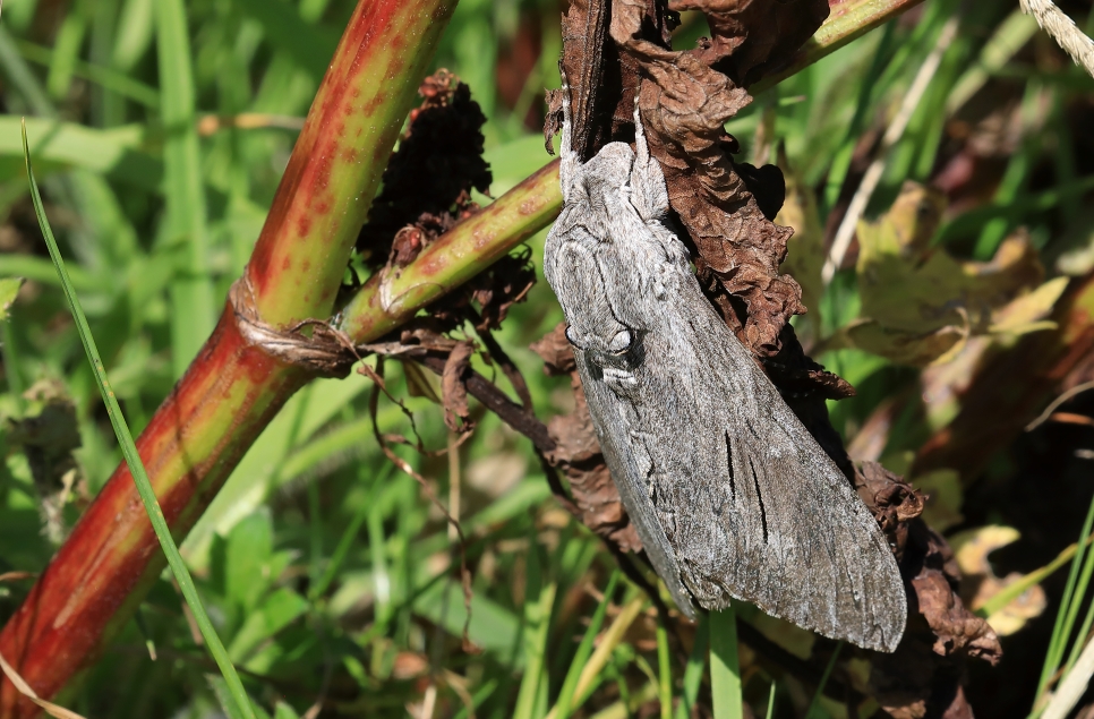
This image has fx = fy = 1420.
> the depth at the moth at (702, 420) in cm? Just the number.
11.6
> Tell me how long the moth at (702, 420) is, end to end. In cm, please. Just the number.
5.2
